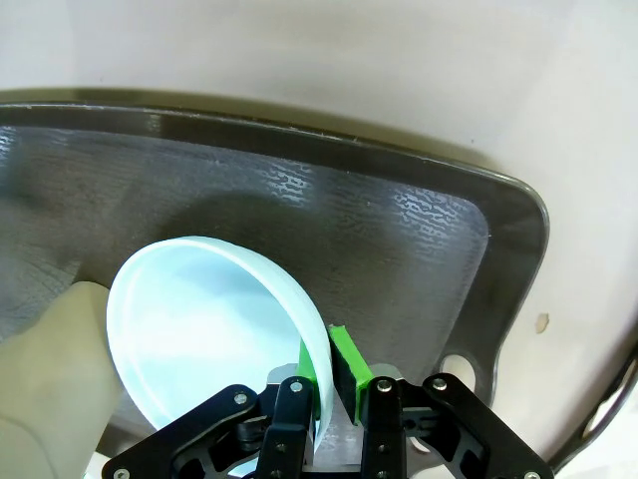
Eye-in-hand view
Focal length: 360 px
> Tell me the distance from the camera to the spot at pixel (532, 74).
Approximately 13.5 centimetres.
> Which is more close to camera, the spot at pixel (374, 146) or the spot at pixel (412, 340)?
The spot at pixel (374, 146), it seems.
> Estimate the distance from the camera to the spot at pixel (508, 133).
It's 14.8 centimetres away.
